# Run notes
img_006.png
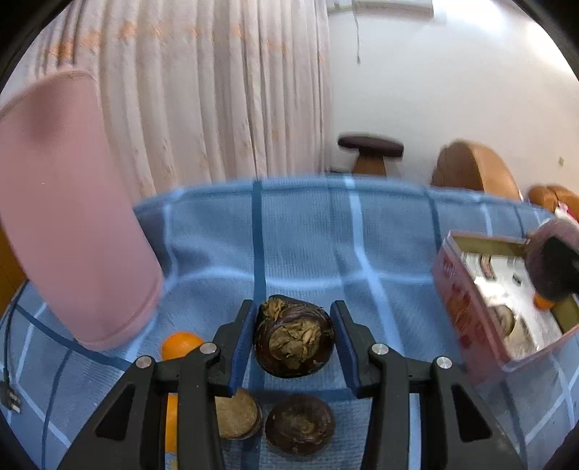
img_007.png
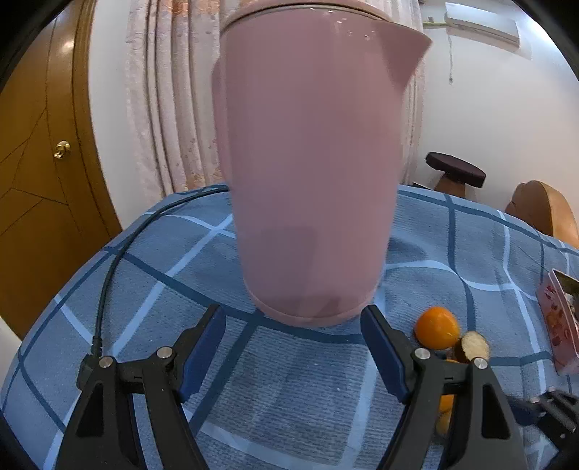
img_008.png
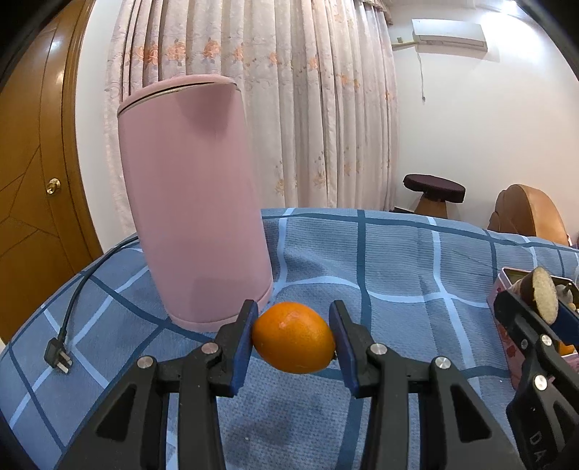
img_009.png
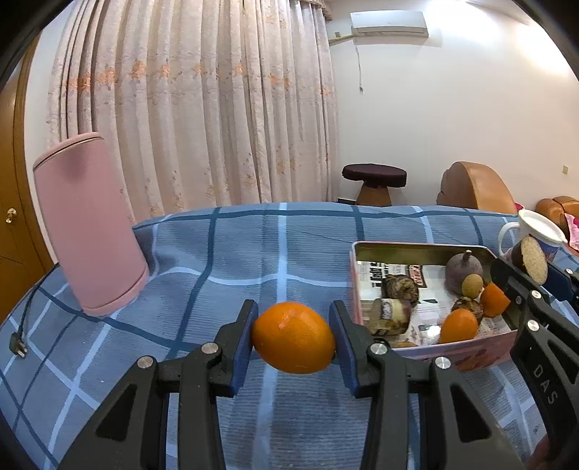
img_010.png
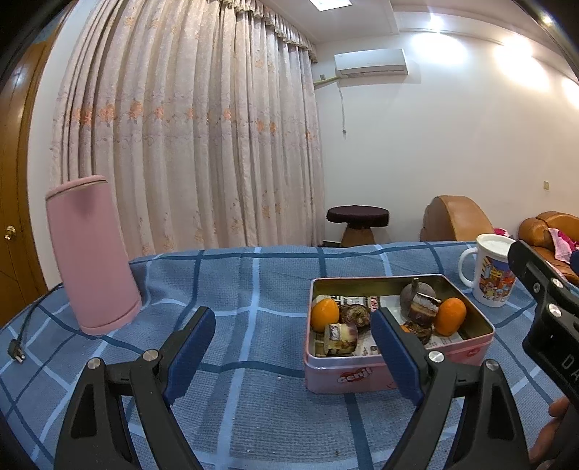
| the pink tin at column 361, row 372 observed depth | 159 millimetres |
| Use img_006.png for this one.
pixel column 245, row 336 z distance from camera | 91 millimetres |
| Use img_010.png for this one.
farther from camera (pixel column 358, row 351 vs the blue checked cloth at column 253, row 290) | the blue checked cloth at column 253, row 290 |
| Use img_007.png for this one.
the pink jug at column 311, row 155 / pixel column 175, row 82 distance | 730 millimetres |
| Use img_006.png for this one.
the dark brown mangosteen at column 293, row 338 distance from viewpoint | 96 millimetres |
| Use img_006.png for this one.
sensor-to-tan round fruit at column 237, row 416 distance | 91 millimetres |
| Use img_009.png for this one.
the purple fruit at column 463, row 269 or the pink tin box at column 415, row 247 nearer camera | the purple fruit |
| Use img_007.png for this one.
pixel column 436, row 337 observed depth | 135 millimetres |
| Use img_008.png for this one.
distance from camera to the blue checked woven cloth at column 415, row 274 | 243 millimetres |
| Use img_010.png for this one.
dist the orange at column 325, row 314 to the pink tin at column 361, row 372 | 94 millimetres |
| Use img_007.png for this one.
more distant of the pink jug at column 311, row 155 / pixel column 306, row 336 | pixel column 306, row 336 |
